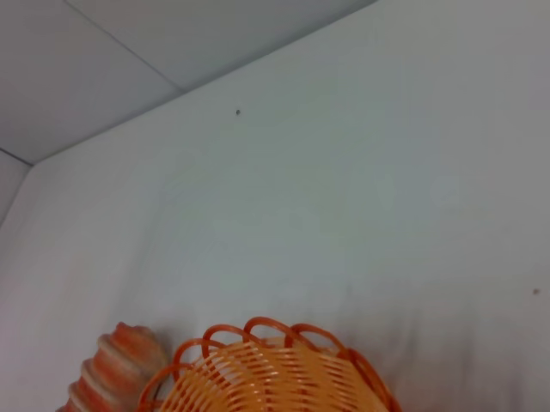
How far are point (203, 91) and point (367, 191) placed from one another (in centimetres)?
27.6

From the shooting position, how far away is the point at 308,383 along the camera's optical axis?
0.789ft

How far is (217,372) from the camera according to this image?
277mm

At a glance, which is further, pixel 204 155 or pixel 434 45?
pixel 204 155

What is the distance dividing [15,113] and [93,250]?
28.2 centimetres

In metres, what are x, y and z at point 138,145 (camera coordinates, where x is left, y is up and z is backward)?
(0.156, 0.068, -0.572)

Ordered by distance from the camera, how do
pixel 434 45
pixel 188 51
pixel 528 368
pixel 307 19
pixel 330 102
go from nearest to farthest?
1. pixel 528 368
2. pixel 434 45
3. pixel 330 102
4. pixel 307 19
5. pixel 188 51

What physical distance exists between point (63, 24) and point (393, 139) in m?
0.364

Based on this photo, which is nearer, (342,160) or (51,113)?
(342,160)

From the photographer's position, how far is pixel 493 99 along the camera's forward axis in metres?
0.271

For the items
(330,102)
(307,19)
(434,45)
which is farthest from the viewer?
(307,19)

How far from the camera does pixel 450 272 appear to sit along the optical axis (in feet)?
0.791

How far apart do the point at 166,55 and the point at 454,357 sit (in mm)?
402

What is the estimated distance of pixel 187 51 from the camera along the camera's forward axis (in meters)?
0.497

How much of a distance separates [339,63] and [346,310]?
192mm

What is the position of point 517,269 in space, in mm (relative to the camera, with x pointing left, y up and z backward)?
(-100, -26, -221)

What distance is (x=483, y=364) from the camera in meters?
0.212

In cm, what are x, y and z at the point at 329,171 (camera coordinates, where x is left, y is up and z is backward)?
(-3.1, 2.3, -33.3)

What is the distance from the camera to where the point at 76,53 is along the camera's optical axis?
540mm

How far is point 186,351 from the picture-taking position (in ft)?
1.141

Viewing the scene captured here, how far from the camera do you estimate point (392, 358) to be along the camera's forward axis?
0.792 feet

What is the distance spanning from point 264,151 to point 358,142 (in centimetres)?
9.3

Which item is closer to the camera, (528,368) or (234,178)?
(528,368)
